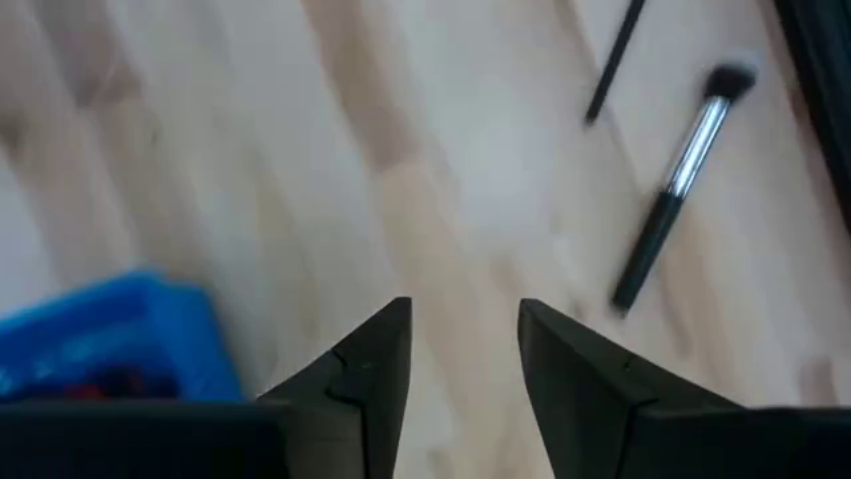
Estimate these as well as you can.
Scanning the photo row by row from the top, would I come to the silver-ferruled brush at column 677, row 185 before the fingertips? Yes
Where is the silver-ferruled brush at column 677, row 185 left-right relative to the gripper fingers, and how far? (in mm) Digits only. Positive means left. -117
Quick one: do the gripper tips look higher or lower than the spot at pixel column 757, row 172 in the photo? Lower
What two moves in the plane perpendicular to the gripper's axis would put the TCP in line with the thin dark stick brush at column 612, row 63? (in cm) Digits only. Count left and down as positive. [-8.4, -6.4]
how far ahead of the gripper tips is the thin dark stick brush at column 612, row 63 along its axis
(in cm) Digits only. 14.3
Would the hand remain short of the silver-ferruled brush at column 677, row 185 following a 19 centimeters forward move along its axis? No
